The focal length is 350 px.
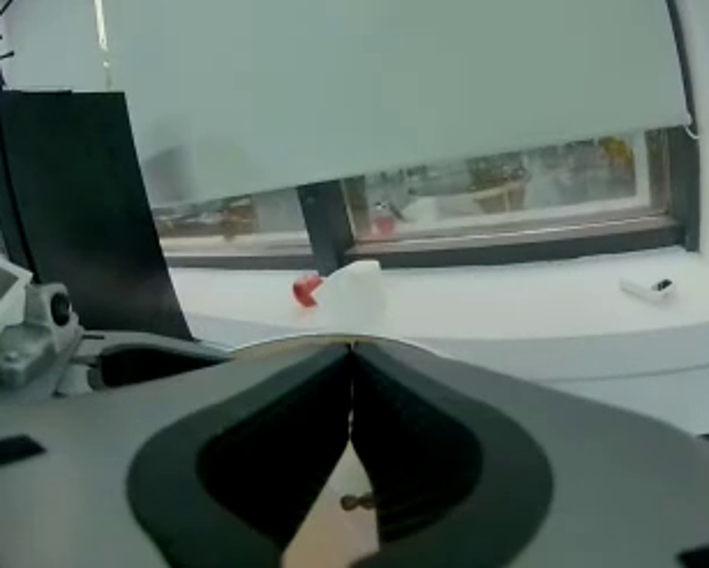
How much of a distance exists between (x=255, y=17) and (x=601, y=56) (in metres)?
0.804

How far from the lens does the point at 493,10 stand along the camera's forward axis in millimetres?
492

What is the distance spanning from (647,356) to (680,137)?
45.2 cm

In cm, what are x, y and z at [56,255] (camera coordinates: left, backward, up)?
(68.2, -67.8, 2.4)

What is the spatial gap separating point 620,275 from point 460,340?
1.184ft

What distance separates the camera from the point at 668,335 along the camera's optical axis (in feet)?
1.531

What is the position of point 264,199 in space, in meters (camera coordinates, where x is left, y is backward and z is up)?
(0.356, -1.321, 0.318)

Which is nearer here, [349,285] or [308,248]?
[349,285]

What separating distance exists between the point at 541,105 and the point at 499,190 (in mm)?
370

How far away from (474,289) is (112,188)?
0.926m

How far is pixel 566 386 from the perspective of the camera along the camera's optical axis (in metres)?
0.582

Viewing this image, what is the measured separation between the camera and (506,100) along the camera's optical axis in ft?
1.862

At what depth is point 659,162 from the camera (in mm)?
643

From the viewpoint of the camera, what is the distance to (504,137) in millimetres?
603

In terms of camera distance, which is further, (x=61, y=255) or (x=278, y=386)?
(x=61, y=255)

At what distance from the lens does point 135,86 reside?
39.03 inches

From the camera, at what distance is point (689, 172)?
1.710 ft

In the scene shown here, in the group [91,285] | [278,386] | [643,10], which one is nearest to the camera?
[278,386]

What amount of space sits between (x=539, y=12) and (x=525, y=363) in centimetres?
63.9

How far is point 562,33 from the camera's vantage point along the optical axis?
1.524 feet

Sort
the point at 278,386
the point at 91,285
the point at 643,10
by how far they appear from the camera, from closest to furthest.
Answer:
the point at 278,386, the point at 643,10, the point at 91,285

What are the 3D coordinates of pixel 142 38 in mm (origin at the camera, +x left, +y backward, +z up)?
(747, -885, 784)

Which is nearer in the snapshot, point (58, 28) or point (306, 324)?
point (306, 324)
